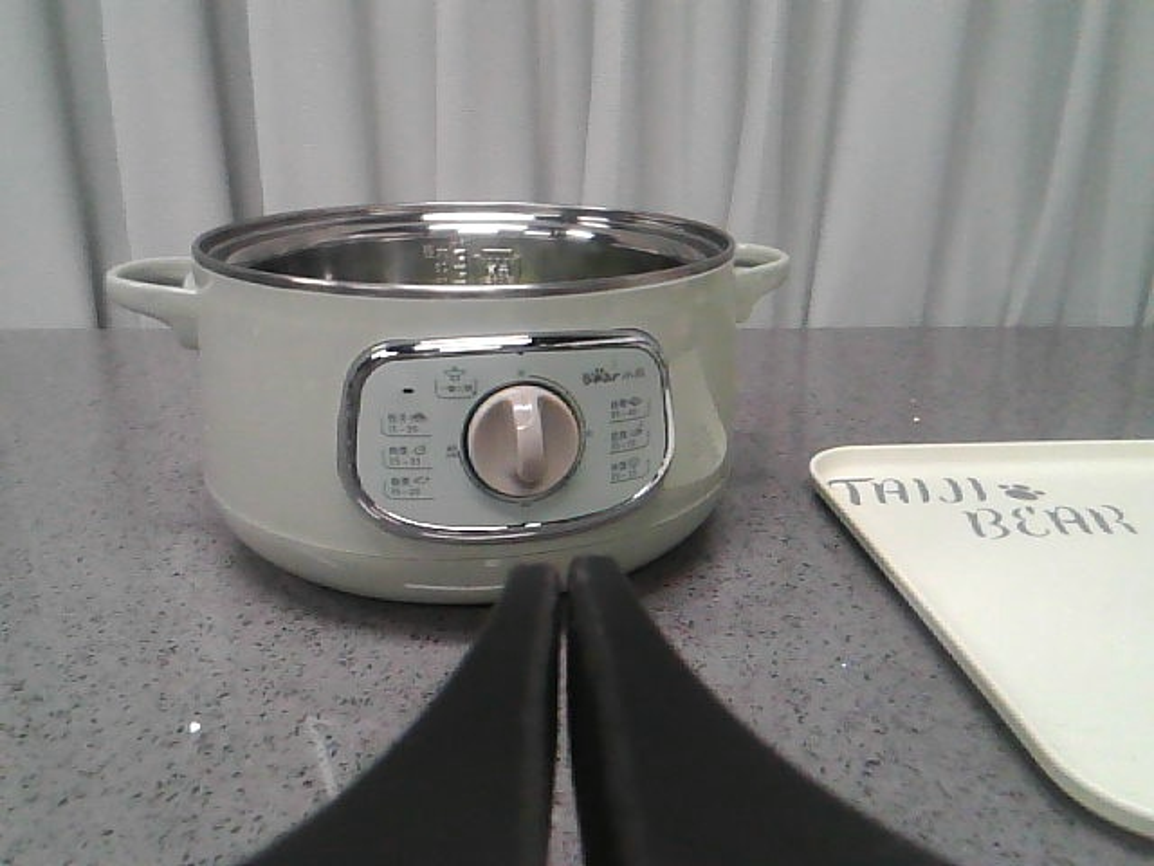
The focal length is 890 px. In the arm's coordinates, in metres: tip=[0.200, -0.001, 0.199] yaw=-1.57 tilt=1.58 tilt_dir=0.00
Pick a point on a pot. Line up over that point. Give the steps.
Pot: at (455, 392)
Spot straight below the gripper: below the image
Gap right in the image ~ -0.031 m
Gap up in the image ~ 0.180 m
Image right, in the arm's axes = (cos(yaw), sin(yaw)) = (cos(-1.57), sin(-1.57)) = (0.001, -1.000)
Image up, in the arm's axes = (-sin(yaw), cos(yaw)) = (1.000, 0.001)
Move = gap right * image right + gap up * image up = -0.031 * (0.001, -1.000) + 0.180 * (1.000, 0.001) = (0.180, 0.031) m
New position = tip + move = (0.200, -0.001) + (0.180, 0.031) = (0.380, 0.030) m
Length of the move = sqrt(0.180**2 + 0.031**2) = 0.183 m
Already lined up (within 0.02 m)? 0.183 >= 0.02, so no
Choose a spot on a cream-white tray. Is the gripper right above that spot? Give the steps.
Cream-white tray: at (1016, 545)
Spot straight below the gripper: below the image
Gap right in the image ~ 0.214 m
Gap up in the image ~ 0.251 m
Image right, in the arm's axes = (cos(yaw), sin(yaw)) = (cos(-1.57), sin(-1.57)) = (0.001, -1.000)
Image up, in the arm's axes = (-sin(yaw), cos(yaw)) = (1.000, 0.001)
Move = gap right * image right + gap up * image up = 0.214 * (0.001, -1.000) + 0.251 * (1.000, 0.001) = (0.251, -0.214) m
New position = tip + move = (0.200, -0.001) + (0.251, -0.214) = (0.451, -0.215) m
Length of the move = sqrt(0.251**2 + (-0.214)**2) = 0.330 m
Lined up (within 0.02 m)? 0.330 >= 0.02, so no
